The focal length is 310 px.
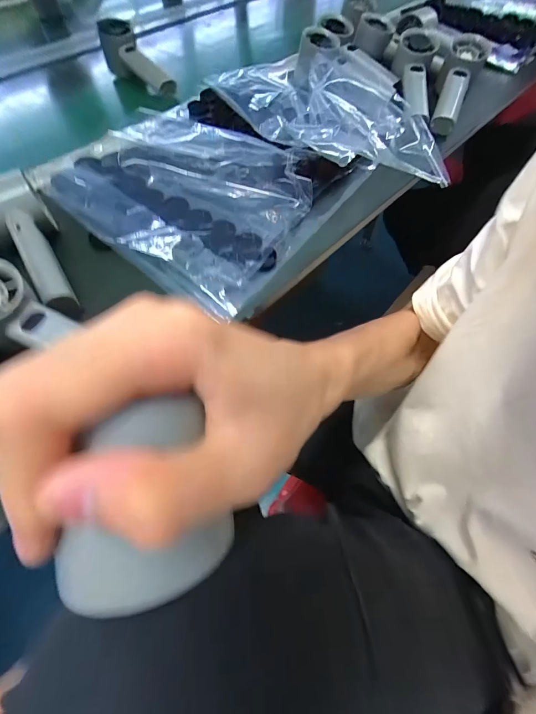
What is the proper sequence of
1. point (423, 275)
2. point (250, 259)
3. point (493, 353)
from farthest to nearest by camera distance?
point (423, 275), point (250, 259), point (493, 353)

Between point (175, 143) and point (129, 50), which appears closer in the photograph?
point (175, 143)

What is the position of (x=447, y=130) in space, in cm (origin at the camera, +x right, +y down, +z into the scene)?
(26.0, -32.8, 45.4)

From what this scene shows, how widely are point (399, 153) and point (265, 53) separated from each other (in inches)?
38.42

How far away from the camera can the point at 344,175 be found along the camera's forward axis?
38.7 centimetres

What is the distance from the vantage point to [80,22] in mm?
949

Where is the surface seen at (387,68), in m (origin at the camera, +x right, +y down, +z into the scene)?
(0.184, -0.445, 0.485)

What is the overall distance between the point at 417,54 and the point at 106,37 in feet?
1.63

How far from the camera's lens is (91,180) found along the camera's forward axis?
1.131 feet

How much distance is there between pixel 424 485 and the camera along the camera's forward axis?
0.943 feet

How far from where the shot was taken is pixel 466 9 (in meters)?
0.61

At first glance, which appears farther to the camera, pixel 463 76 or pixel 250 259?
pixel 463 76

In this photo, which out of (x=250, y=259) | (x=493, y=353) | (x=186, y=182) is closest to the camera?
(x=493, y=353)

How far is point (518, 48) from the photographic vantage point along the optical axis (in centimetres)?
55.1

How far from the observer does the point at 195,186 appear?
0.36 meters

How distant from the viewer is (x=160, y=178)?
1.179ft

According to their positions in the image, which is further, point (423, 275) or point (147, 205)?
point (423, 275)

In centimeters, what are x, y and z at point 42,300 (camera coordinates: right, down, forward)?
(-19.1, -4.8, 26.6)

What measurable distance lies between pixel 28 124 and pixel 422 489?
1.39 meters

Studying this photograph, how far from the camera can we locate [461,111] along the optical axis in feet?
1.52

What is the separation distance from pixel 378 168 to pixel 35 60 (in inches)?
36.50

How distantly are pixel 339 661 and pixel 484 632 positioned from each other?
5.41 inches

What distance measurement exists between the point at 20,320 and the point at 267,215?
26.2 cm
